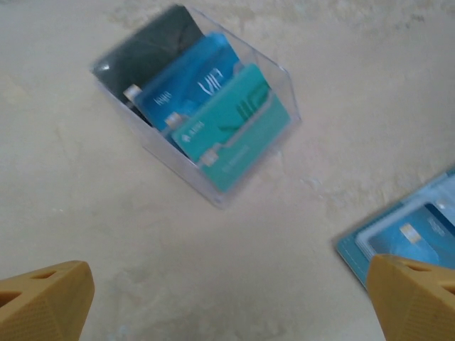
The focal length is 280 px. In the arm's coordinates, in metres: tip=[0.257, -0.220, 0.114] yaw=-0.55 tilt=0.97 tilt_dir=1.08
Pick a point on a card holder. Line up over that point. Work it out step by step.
Card holder: at (389, 231)
Where the gripper would land: (239, 295)
Offset right in the image ≈ 0.099 m
Offset up in the image ≈ 0.037 m
Image right, in the arm's axes = (cos(yaw), sin(yaw)) = (cos(-0.55), sin(-0.55)) = (0.853, -0.523)
Image up, in the arm's axes = (-sin(yaw), cos(yaw)) = (0.523, 0.853)
Move = offset right × image right + offset up × image up = 0.099 × (0.853, -0.523) + 0.037 × (0.523, 0.853) = (0.104, -0.020) m
New position = tip + move = (0.257, -0.220) + (0.104, -0.020) = (0.361, -0.240) m
Length of the move = √(0.104² + (-0.020)²) = 0.106 m
Lined up before moving (within 0.02 m)? 0.106 ≥ 0.02, so no
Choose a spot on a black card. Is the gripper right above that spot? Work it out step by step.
Black card: at (152, 47)
Where the gripper would land: (239, 295)
Offset right in the image ≈ -0.059 m
Offset up in the image ≈ 0.162 m
Image right, in the arm's axes = (cos(yaw), sin(yaw)) = (cos(-0.55), sin(-0.55)) = (0.853, -0.523)
Image up, in the arm's axes = (-sin(yaw), cos(yaw)) = (0.523, 0.853)
Move = offset right × image right + offset up × image up = -0.059 × (0.853, -0.523) + 0.162 × (0.523, 0.853) = (0.034, 0.169) m
New position = tip + move = (0.257, -0.220) + (0.034, 0.169) = (0.291, -0.051) m
Length of the move = √(0.034² + 0.169²) = 0.172 m
Lined up (within 0.02 m)? 0.172 ≥ 0.02, so no
